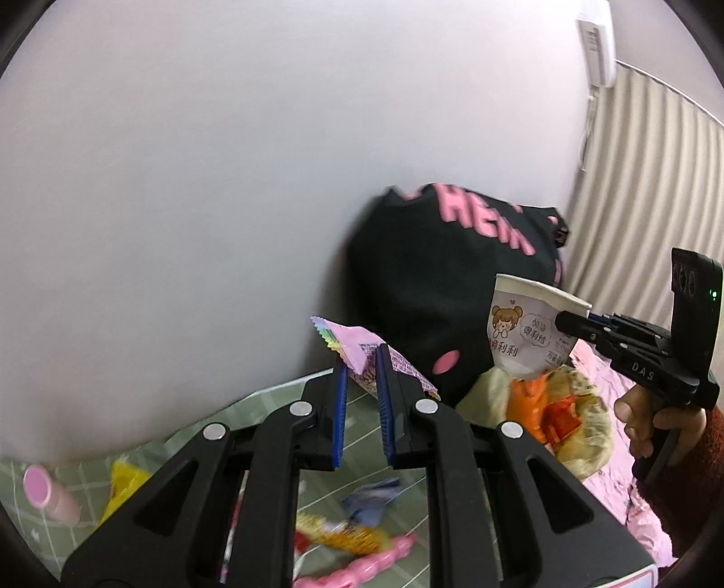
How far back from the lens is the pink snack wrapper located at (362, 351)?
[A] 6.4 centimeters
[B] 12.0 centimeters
B
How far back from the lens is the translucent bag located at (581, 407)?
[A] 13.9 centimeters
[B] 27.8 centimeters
B
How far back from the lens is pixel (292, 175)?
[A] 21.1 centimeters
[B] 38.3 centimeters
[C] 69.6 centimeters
A
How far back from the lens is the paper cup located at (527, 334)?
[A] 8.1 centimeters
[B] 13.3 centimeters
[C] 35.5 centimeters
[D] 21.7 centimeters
D
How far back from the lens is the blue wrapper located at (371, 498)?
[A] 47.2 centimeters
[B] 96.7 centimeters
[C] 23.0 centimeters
C
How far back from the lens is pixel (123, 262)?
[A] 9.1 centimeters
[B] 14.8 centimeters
B
